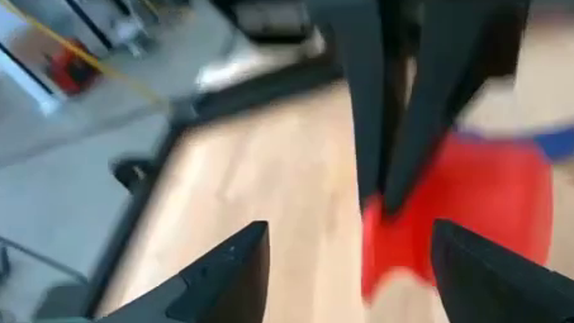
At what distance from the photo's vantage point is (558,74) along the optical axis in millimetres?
360

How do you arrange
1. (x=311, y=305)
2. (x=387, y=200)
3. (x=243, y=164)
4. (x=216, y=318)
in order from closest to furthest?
1. (x=216, y=318)
2. (x=387, y=200)
3. (x=311, y=305)
4. (x=243, y=164)

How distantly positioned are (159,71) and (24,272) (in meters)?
1.883

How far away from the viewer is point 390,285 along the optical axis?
0.301 m

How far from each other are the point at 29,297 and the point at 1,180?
182.6 cm

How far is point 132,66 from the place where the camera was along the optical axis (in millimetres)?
4000

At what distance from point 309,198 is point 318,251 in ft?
0.217

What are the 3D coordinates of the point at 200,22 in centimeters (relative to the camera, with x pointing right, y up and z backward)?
(-80.6, 131.5, -397.7)

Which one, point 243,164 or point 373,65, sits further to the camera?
point 243,164

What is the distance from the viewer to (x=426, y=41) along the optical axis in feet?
0.440

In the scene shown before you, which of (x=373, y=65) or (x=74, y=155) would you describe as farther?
(x=74, y=155)

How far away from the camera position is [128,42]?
4.226m

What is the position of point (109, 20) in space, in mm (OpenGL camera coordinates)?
(-1943, 1546, -4681)

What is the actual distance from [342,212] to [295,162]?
0.103 metres

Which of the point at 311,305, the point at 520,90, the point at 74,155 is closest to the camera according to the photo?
the point at 311,305

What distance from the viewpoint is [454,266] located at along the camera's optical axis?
9.0 cm

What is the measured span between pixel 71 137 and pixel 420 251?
3799 millimetres

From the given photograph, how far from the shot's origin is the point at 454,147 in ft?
0.505

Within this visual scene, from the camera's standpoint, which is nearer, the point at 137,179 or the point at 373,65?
the point at 373,65

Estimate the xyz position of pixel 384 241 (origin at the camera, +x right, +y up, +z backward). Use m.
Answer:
(0.034, -0.028, -0.140)

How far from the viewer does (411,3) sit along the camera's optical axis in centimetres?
14.8

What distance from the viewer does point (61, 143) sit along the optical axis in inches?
138.08

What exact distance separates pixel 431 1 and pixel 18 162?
427.3 centimetres
